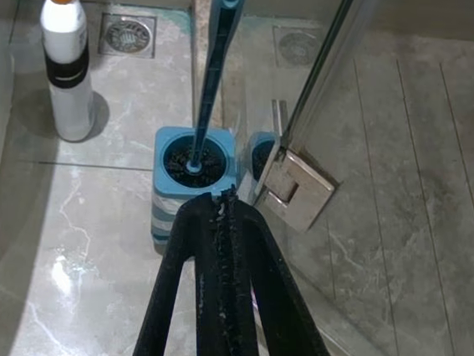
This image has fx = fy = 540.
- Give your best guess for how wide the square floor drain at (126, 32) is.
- Approximately 3.7 inches.
